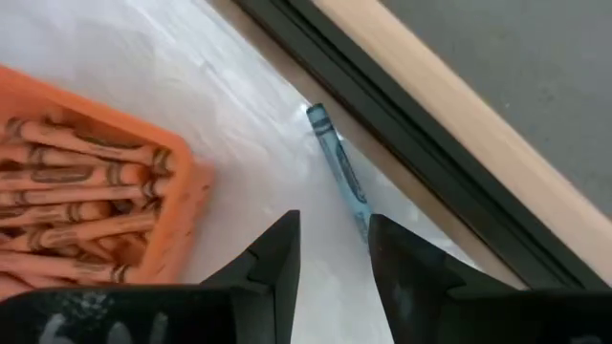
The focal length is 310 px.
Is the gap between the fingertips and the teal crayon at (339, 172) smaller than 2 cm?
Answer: no
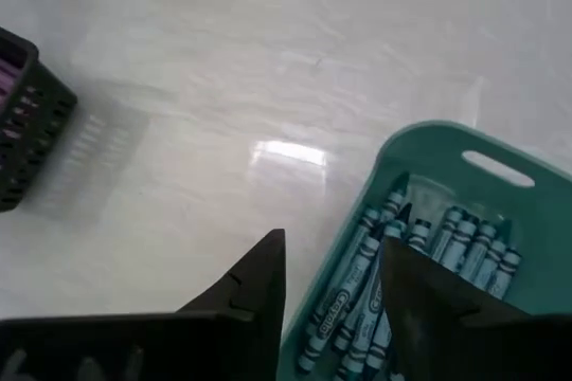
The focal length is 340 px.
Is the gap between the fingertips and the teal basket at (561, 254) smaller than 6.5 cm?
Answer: no
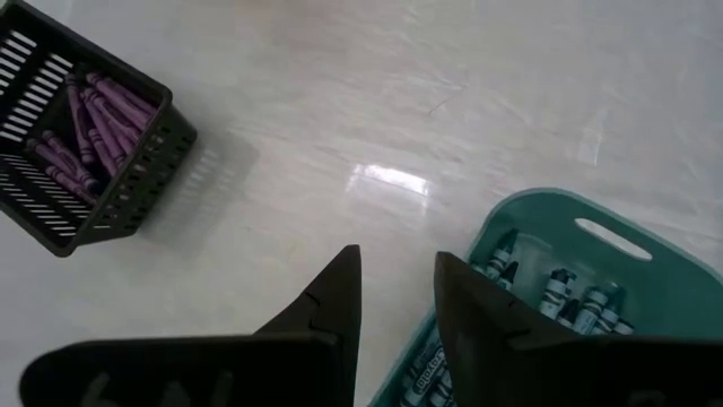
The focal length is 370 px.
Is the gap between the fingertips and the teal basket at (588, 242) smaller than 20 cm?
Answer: yes
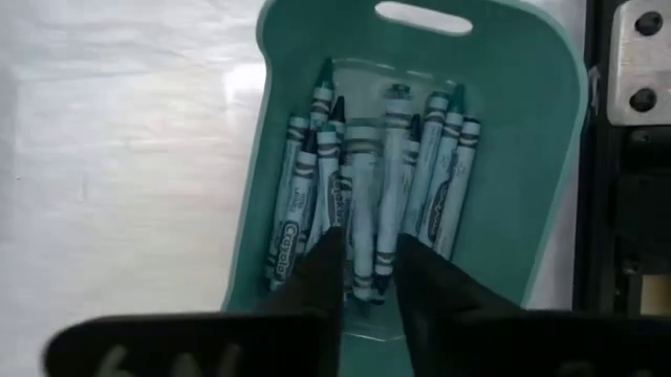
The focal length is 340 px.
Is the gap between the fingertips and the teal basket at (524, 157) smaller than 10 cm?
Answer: yes
